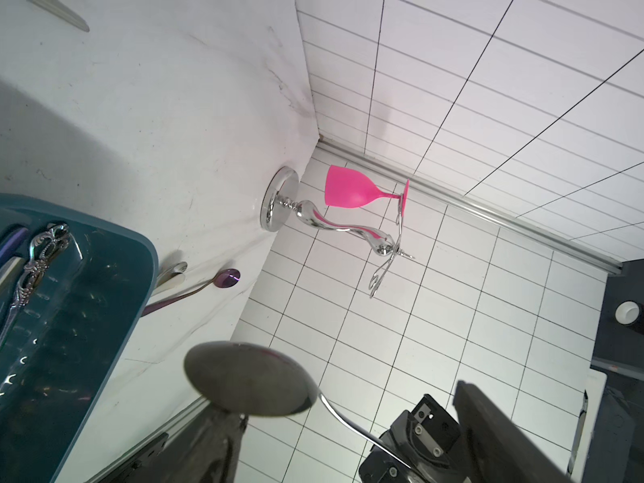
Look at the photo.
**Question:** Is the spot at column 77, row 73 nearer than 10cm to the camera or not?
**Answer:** no

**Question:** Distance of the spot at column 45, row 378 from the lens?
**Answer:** 24.3cm

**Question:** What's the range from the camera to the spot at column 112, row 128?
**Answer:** 25.0cm

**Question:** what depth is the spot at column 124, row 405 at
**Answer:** 42.3cm

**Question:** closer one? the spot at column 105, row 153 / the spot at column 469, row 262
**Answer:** the spot at column 105, row 153

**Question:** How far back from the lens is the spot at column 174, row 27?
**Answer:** 26.8cm

